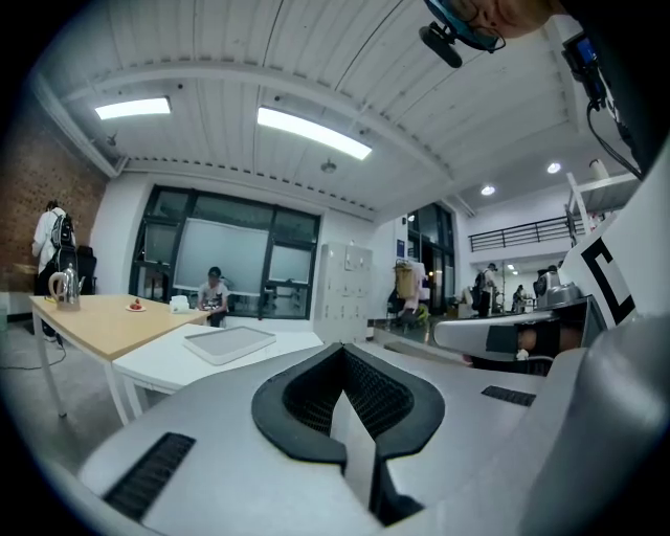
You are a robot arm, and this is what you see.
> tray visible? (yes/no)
yes
